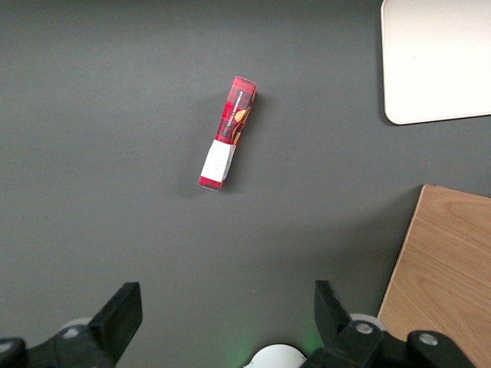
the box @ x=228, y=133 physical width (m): 0.043
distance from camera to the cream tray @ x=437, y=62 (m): 0.616
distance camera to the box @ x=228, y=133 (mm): 549
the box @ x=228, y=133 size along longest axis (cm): 21.3
